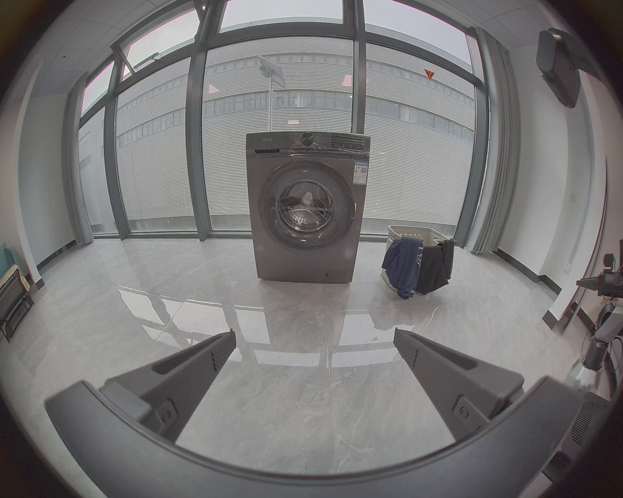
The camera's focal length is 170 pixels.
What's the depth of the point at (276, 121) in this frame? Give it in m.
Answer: 1.231 meters
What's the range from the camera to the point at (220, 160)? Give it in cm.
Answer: 137.4 centimeters
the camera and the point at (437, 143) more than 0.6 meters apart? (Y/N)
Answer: Y
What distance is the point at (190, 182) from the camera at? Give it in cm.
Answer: 131.8 centimeters
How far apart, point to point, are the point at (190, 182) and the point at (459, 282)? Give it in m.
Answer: 2.463 meters
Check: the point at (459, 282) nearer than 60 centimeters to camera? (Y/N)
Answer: N
